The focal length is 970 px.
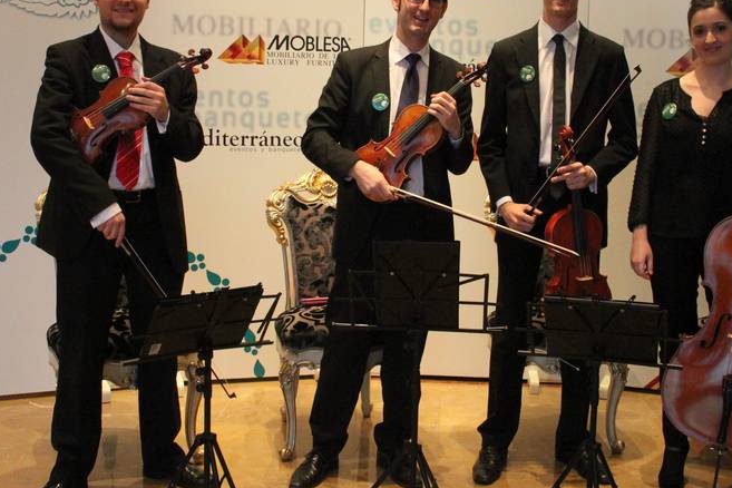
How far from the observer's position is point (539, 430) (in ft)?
15.1

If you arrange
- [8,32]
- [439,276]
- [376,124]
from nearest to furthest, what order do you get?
[439,276] < [376,124] < [8,32]

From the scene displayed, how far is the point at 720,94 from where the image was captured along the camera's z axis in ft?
12.2

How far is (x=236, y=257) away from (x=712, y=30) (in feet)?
8.75

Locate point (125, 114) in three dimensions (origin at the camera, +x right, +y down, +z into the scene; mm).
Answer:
(-838, -454, 3413)

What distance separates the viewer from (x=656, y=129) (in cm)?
377

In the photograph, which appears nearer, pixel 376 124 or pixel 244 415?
pixel 376 124

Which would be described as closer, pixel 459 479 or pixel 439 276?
pixel 439 276

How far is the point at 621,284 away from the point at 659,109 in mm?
1558

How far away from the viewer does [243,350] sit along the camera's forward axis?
17.2ft

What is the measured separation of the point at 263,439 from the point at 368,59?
1802mm

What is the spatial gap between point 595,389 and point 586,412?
0.90 m

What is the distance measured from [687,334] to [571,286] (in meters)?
0.58

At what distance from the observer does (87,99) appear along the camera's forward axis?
3519 millimetres

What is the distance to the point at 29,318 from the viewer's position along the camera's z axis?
16.1 feet

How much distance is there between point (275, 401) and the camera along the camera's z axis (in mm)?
5005

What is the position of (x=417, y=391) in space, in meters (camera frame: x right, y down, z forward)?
(0.18, 0.51, 3.37)

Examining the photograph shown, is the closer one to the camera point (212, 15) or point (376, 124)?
point (376, 124)

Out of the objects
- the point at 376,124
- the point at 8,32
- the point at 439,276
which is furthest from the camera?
the point at 8,32

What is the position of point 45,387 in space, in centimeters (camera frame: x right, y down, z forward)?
(-162, 72, 502)

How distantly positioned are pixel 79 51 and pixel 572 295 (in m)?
1.99

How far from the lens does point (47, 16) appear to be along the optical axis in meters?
4.72

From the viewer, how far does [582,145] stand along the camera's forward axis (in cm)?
379
